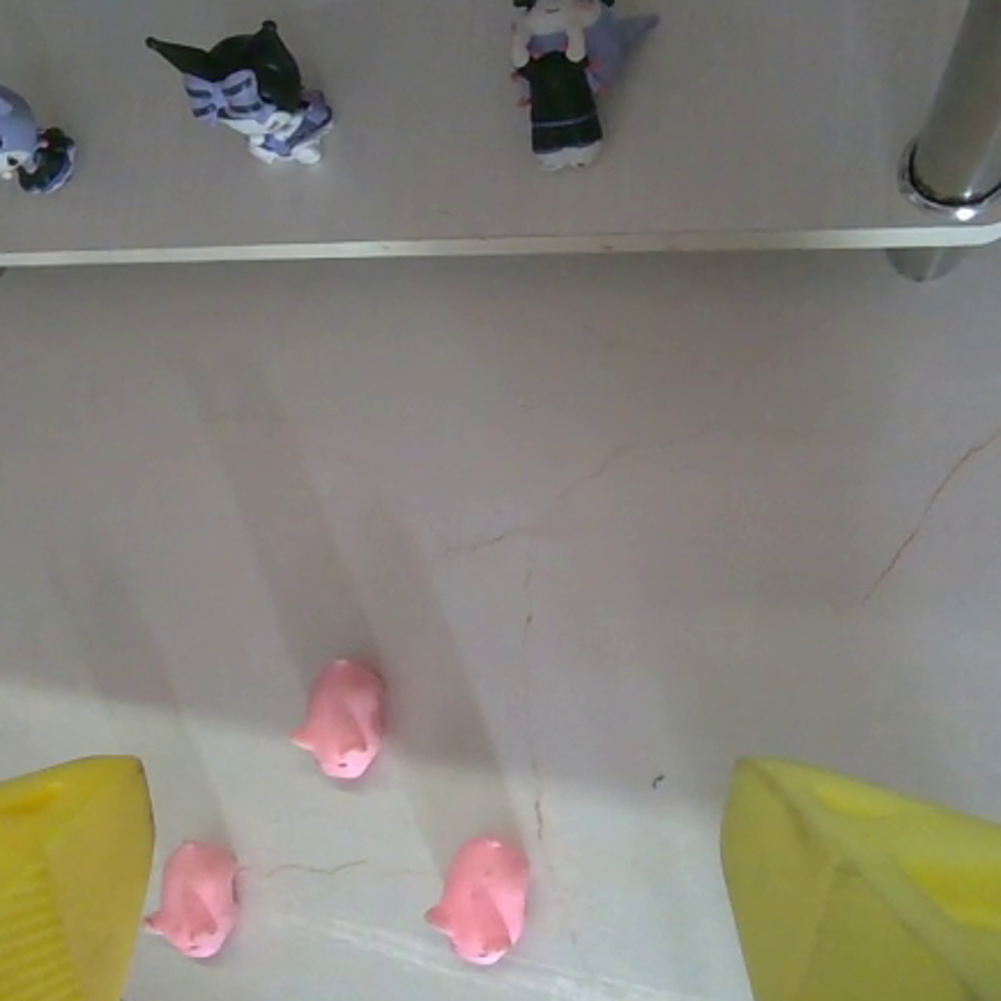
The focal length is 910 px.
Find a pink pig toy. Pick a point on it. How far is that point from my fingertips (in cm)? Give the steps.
Where the fingertips would meet: at (438, 801), depth ≈ 9.4 cm
Pink pig toy: at (484, 903), depth ≈ 32.6 cm
Forward = object depth - fingertip depth = 32.6 - 9.4 = 23.2 cm
Right of the fingertips ≈ 2.0 cm
Down from the fingertips ≈ 12.0 cm
Total distance = sqrt(forward^2 + right^2 + down^2) = sqrt(23.2^2 + 2.0^2 + 12.0^2) = 26.2 cm
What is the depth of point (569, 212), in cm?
30.6
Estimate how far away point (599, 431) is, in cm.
35.9
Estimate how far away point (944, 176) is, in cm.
25.2
